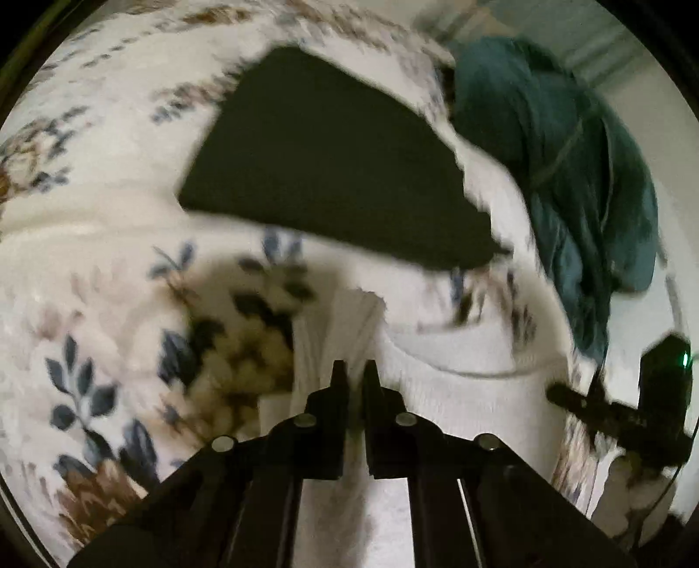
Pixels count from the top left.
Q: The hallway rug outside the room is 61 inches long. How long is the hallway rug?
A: The hallway rug is 61 inches long.
Q: What's the front-to-back distance from point (262, 503) to the white garment at pixel (461, 379), relative to the camera? I need it in centimetres. A rough figure will do. Just the number.
A: 17
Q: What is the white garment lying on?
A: A floral-patterned fabric surface
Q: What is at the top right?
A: A dark teal cloth or garment
Q: So how much further back is point (505, 278) than point (272, 150), then? I need it in centimetres. A rough figure will do. Just the number.
A: 12
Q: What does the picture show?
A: A black gripper reaches toward a white garment on floral fabric, with a dark folded cloth and a teal one nearby and another gripper at the right.
